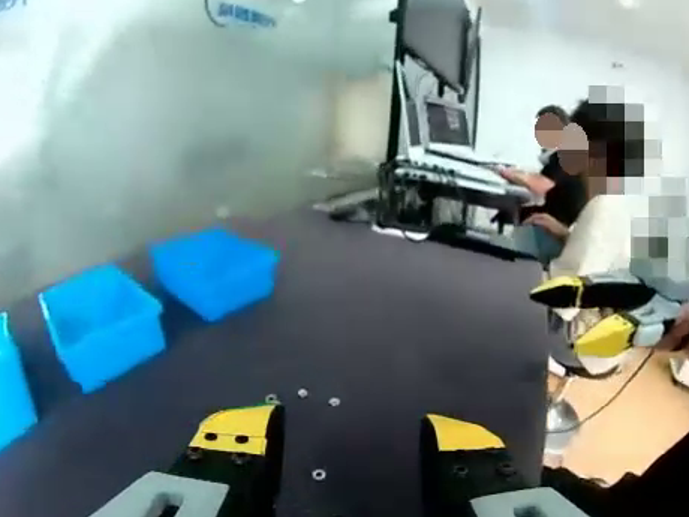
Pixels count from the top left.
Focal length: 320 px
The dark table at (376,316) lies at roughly 14.5in from the camera.
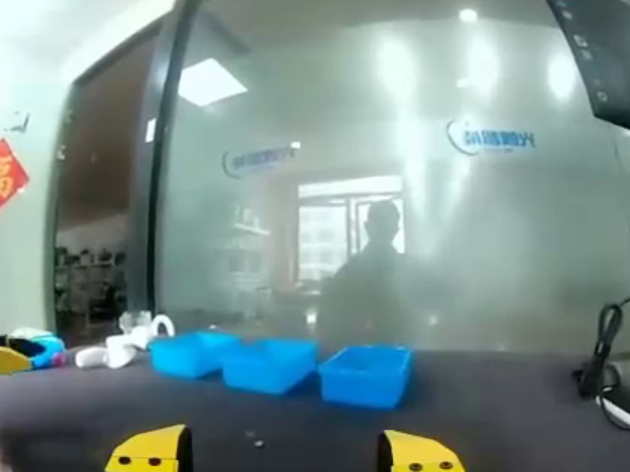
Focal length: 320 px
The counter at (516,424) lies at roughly 10.6in from the camera.
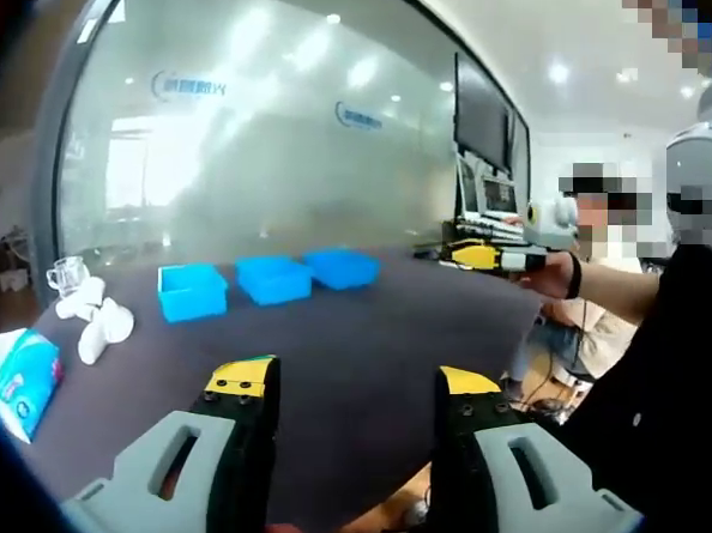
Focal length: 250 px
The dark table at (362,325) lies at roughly 15.2in from the camera.
